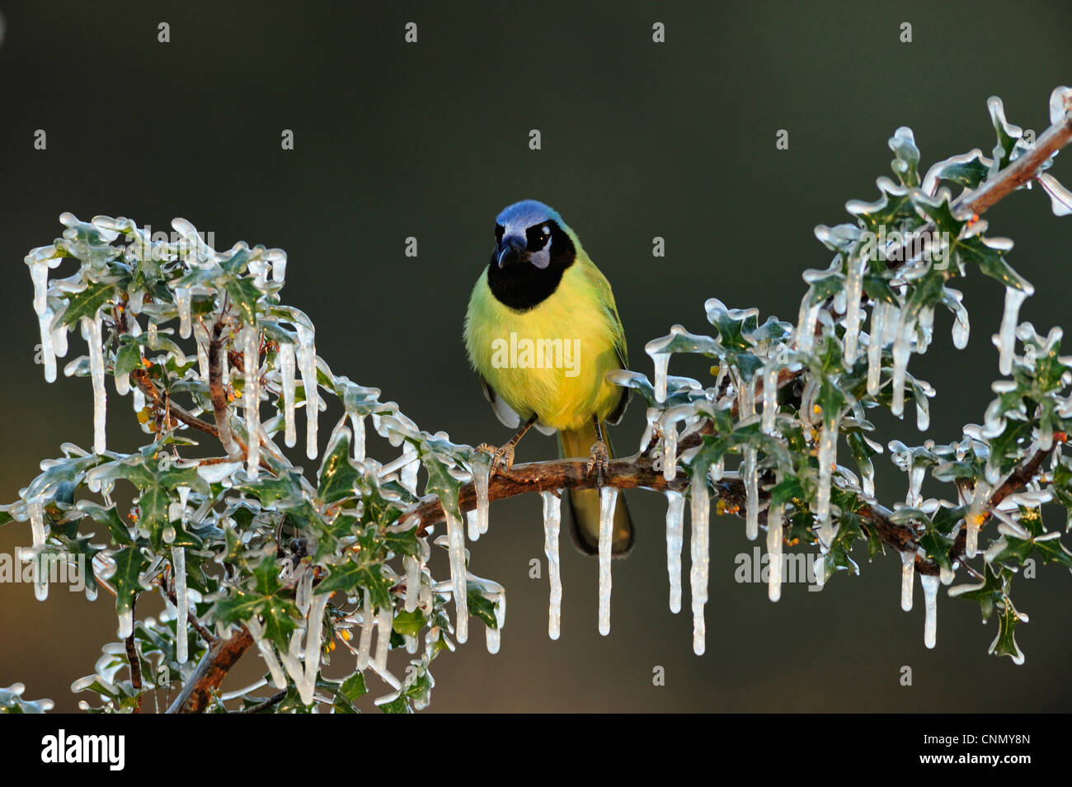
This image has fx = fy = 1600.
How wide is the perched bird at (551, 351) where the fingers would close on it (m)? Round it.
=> 0.08 m
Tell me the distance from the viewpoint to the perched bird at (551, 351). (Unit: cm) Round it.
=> 82 cm
